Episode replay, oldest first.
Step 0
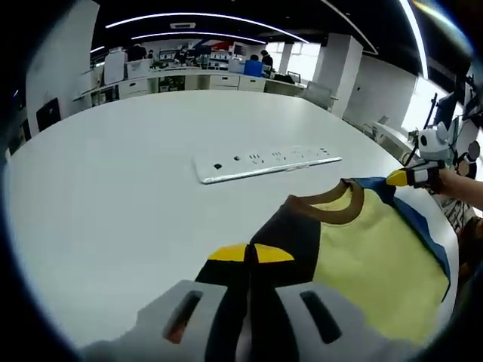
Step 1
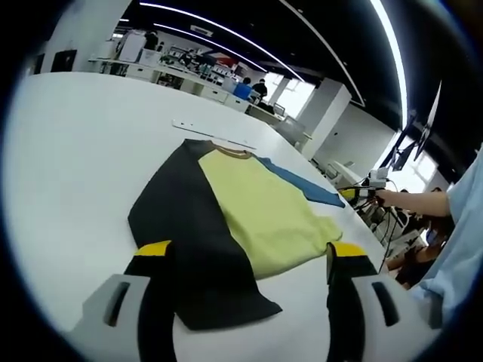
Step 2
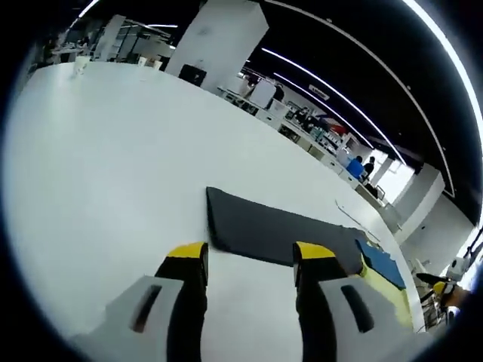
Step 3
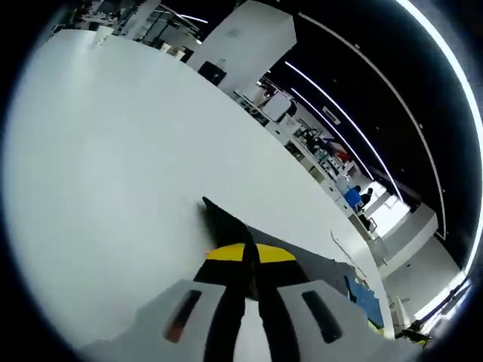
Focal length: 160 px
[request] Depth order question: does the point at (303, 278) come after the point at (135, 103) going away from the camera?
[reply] no
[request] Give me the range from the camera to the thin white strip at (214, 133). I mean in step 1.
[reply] Roughly 47.0 centimetres from the viewpoint.
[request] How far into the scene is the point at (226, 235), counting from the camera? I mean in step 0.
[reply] 13.6 centimetres.
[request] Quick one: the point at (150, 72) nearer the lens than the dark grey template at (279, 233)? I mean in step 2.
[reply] no
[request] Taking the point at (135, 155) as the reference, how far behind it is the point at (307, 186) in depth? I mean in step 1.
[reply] Estimated 29.5 centimetres.
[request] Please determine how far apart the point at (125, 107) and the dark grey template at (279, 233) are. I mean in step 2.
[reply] 38.8 centimetres or so.
